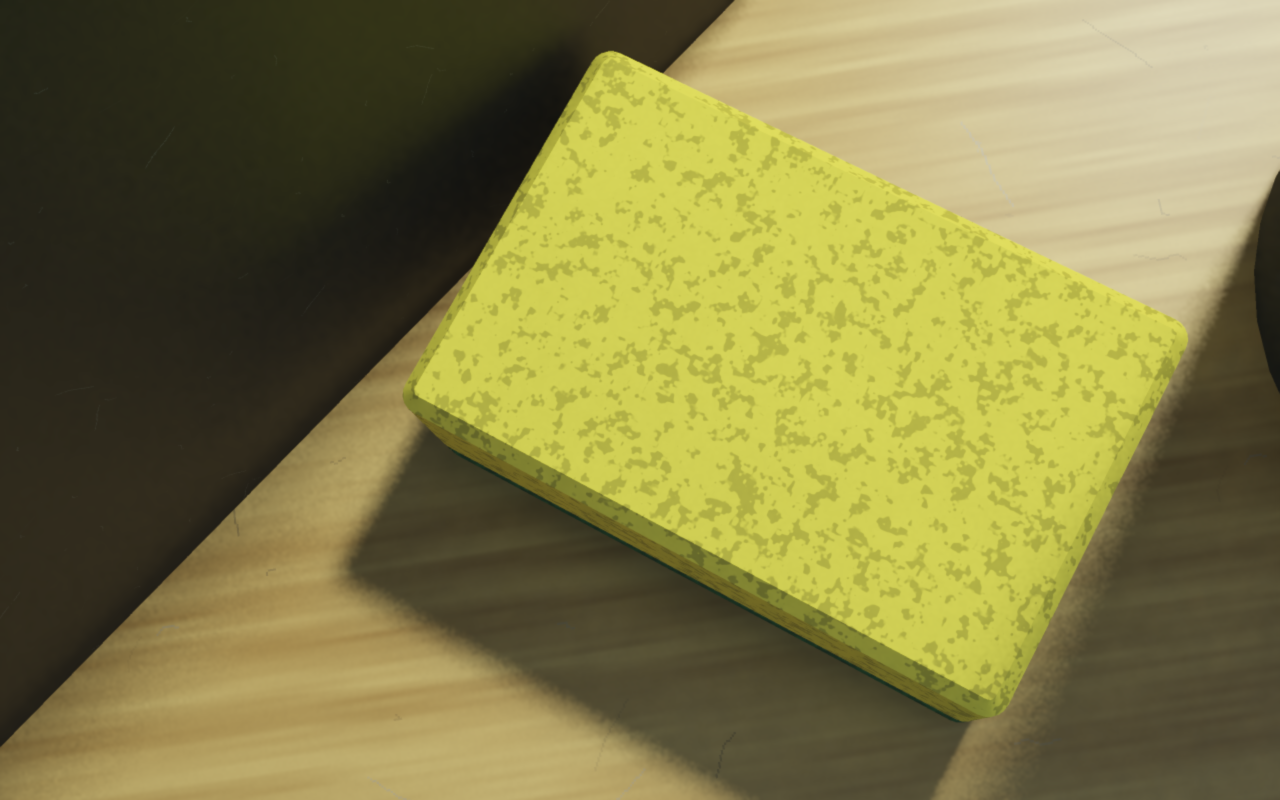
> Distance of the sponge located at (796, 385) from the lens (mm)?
209
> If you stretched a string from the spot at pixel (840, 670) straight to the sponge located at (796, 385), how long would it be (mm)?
49
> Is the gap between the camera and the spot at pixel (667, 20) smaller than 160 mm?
No.
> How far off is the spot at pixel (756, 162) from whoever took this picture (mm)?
216
